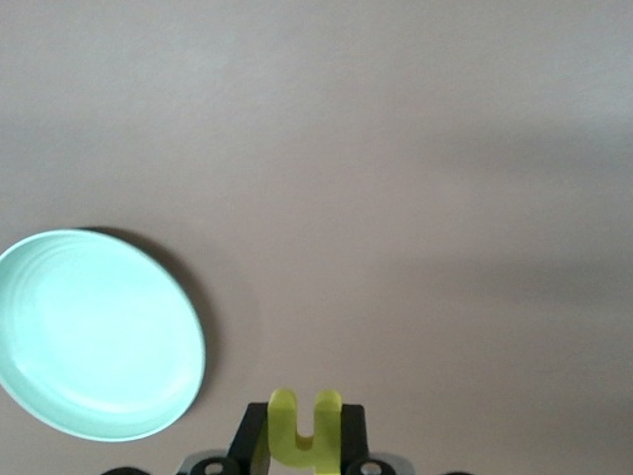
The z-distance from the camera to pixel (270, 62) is 36.4 centimeters.
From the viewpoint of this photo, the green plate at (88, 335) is 43.8 centimeters away.
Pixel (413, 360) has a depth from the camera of 41.2 centimeters.
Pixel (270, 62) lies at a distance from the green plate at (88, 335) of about 28.6 centimeters.
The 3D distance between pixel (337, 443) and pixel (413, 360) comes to 28.7 centimeters.
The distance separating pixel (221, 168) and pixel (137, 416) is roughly 24.4 centimeters.
